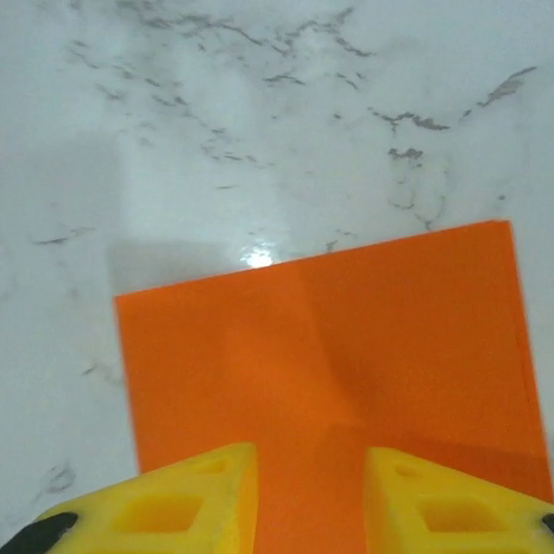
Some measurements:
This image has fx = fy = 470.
[request] Distance and direction, both horizontal and vertical, from the gripper's aim to the paper at pixel (333, 345) in centimeters?
[reply] right by 0.5 cm, up by 1.8 cm
[request] How far ahead of the fingertips, in the direction they point, is the paper at pixel (333, 345)?
[A] 3.6 cm [B] 1.7 cm
[reply] B
